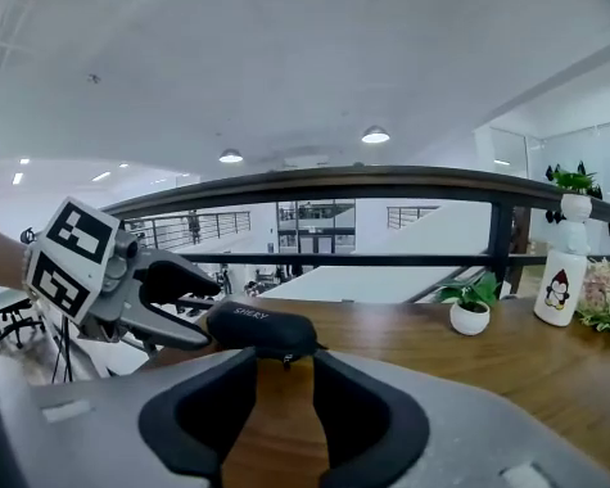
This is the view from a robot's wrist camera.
Checking the case at (257, 319) against the spot at pixel (414, 299), the farther from the camera turns out to be the spot at pixel (414, 299).
The 3D distance between the dark railing at (387, 179) and the case at (257, 319) comes to 40 cm.
Comparing how far the spot at pixel (347, 279) and the spot at pixel (344, 185) are from the camera, the nearer is the spot at pixel (344, 185).
Along the camera's viewing axis, the dark railing at (387, 179) is 43 cm out.
